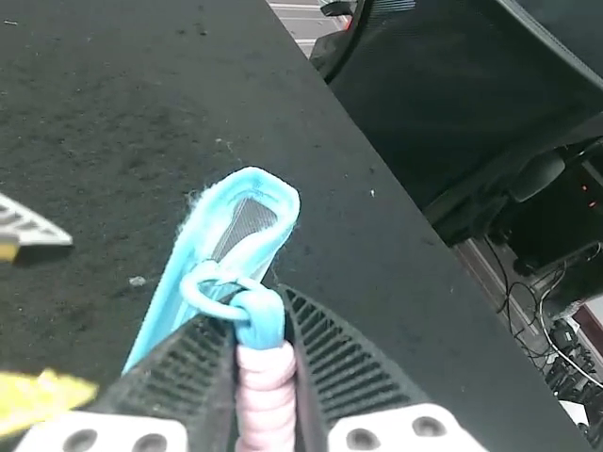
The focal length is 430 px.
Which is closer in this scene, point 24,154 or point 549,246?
point 24,154

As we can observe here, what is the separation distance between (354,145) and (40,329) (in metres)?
0.377

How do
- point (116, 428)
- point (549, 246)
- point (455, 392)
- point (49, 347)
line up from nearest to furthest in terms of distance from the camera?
point (116, 428)
point (49, 347)
point (455, 392)
point (549, 246)

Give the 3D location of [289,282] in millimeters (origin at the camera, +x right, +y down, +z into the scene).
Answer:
(-6, 55, 400)

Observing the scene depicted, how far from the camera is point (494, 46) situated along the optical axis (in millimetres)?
568

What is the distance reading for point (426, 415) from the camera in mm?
81

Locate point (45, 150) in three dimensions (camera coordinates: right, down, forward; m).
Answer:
(-0.216, -0.063, 0.371)

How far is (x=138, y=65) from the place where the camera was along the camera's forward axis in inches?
17.86

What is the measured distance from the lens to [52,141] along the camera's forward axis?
377 millimetres

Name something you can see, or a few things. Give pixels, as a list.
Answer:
- blue ring (212, 287)

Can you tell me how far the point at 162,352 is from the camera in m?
0.096

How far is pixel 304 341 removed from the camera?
10.4 centimetres

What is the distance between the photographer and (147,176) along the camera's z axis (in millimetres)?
396

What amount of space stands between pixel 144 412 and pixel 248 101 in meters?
0.448

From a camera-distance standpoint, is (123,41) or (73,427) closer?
(73,427)

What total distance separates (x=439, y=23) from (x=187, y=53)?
0.360m

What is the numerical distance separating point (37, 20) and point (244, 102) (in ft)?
0.726

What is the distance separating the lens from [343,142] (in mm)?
519
